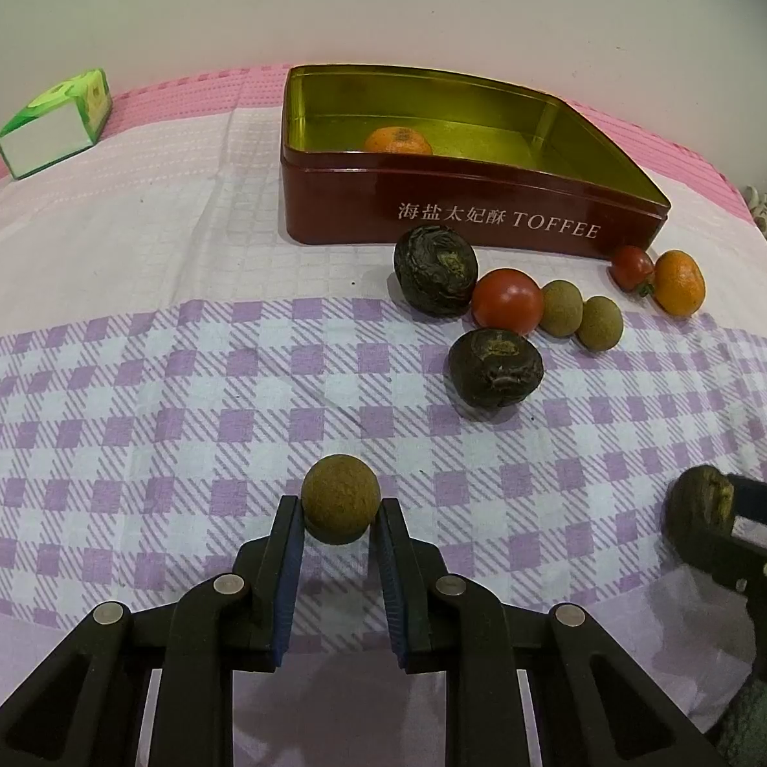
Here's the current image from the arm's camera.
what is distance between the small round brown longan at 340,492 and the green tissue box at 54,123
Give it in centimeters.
39.5 centimeters
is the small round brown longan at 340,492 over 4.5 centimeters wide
no
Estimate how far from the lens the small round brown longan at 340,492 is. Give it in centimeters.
11.3 centimeters
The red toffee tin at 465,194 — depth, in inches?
6.3 inches
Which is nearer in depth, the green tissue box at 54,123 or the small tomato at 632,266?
the small tomato
